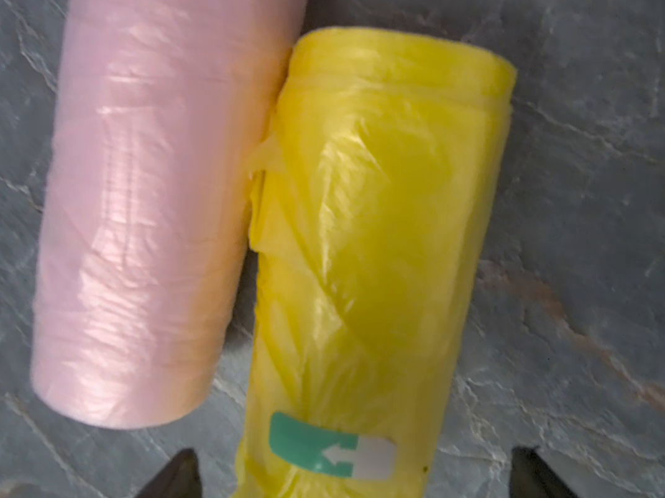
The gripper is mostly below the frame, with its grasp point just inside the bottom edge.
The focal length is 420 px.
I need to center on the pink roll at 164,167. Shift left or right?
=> Left
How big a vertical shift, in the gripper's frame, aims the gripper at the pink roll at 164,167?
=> 0.060 meters up
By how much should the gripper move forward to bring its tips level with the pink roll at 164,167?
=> Approximately 0.025 meters
